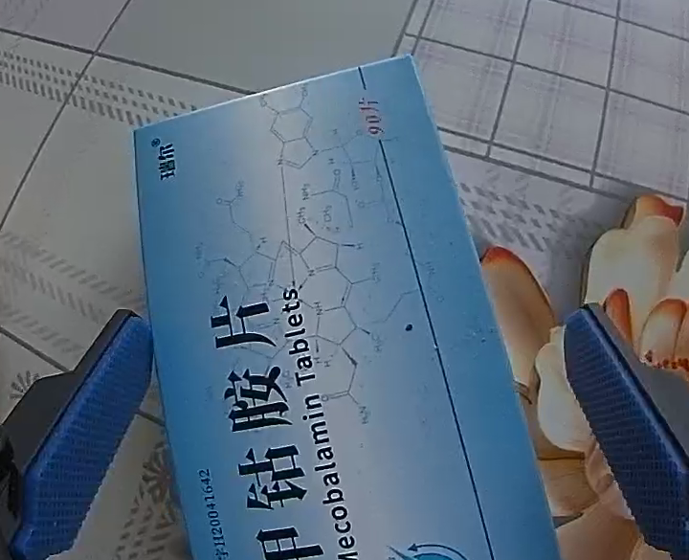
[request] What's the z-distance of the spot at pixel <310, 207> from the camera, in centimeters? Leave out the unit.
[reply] 11.6
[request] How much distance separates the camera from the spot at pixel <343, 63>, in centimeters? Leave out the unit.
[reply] 16.1
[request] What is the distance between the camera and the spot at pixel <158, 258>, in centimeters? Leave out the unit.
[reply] 11.9
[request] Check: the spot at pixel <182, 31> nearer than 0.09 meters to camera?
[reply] No.
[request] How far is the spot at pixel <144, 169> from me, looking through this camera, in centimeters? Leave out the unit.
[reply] 12.5
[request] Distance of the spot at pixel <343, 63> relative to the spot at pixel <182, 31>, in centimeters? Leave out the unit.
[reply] 5.6
